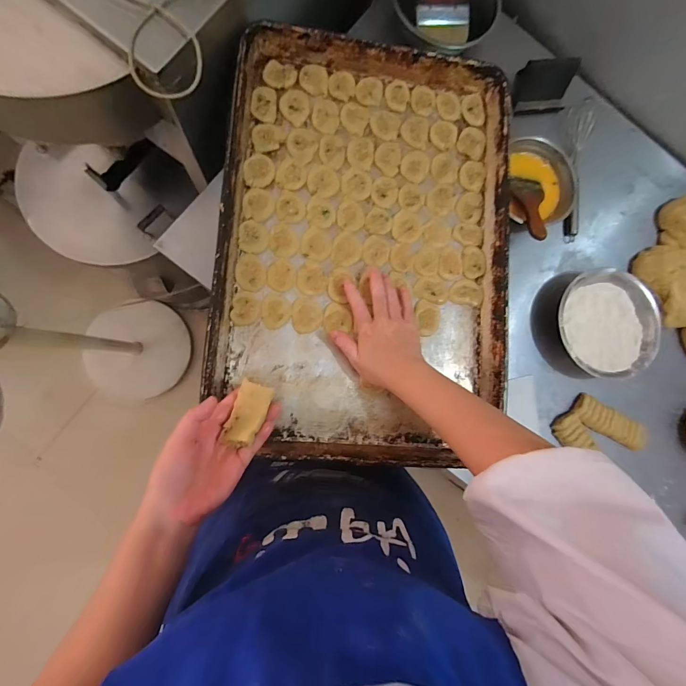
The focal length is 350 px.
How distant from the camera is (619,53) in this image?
71.4 centimetres

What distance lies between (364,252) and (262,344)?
203mm

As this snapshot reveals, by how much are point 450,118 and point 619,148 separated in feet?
1.376

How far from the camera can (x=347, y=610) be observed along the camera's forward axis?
8.05 inches

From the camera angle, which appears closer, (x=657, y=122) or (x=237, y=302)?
(x=237, y=302)

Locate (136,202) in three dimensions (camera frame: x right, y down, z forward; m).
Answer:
(-0.501, -0.341, 0.859)

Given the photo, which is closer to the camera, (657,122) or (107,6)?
(107,6)

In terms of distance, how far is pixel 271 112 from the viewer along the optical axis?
0.525 m

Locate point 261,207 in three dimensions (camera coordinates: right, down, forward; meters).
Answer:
(-0.118, -0.196, 0.511)

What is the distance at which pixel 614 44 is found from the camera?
71.0 centimetres

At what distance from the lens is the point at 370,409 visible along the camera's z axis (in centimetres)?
50.6

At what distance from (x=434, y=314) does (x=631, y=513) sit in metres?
0.321

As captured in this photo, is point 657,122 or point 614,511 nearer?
point 614,511

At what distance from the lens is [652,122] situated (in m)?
0.728

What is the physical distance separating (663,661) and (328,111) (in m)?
0.658

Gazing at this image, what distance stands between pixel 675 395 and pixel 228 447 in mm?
795

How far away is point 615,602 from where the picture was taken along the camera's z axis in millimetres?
214

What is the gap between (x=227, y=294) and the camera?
0.484 m

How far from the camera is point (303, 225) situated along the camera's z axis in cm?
51.8

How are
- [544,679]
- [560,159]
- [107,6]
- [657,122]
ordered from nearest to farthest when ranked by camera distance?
1. [544,679]
2. [107,6]
3. [560,159]
4. [657,122]

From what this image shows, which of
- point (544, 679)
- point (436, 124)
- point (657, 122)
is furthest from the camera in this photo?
point (657, 122)

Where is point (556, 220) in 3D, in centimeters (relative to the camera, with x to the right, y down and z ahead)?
(38.7, -22.3, 64.3)

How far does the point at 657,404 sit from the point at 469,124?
23.69 inches
